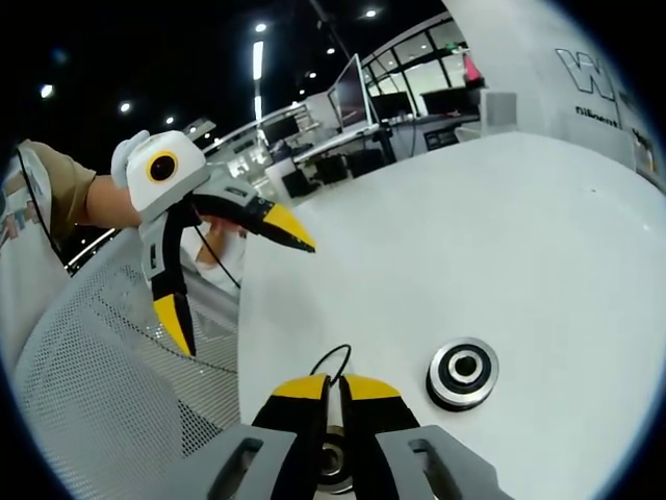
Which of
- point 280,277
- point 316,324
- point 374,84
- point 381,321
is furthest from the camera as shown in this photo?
point 374,84

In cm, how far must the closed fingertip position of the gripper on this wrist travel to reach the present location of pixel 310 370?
3.9

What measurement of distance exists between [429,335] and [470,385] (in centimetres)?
5.6

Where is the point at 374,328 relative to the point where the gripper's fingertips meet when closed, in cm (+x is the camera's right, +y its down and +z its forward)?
(2.6, -1.3, 3.9)

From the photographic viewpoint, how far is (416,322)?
154mm

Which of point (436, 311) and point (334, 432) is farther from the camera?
point (436, 311)

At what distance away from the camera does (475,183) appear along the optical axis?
300mm

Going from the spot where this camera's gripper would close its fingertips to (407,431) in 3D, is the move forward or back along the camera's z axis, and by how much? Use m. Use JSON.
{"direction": "back", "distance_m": 0.074}

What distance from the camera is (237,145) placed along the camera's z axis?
3591mm

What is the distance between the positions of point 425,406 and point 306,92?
490.4cm

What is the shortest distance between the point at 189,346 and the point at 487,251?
264 mm

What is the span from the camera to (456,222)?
0.769 feet

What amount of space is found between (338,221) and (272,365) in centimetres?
24.8

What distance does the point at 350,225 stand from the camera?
1.056 ft

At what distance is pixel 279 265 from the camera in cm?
30.2

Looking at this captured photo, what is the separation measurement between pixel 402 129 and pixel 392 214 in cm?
173.3

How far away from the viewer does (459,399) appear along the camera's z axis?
84mm

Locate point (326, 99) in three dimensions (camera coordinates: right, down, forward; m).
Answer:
(-0.184, -3.404, 3.567)

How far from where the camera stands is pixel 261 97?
2976mm

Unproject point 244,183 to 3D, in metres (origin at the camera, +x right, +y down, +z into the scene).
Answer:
(-0.082, -0.074, 0.177)

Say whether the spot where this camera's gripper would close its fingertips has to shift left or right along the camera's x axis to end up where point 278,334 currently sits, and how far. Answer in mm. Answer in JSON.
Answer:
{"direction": "left", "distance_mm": 57}

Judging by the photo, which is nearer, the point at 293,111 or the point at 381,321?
the point at 381,321

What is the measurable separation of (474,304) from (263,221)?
0.175 meters

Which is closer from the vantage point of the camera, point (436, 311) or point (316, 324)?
point (436, 311)

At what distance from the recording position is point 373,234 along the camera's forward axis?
27.7cm

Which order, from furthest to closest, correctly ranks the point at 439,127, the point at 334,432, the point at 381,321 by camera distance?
the point at 439,127, the point at 381,321, the point at 334,432

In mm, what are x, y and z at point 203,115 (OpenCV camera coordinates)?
(-2197, -2513, 2534)
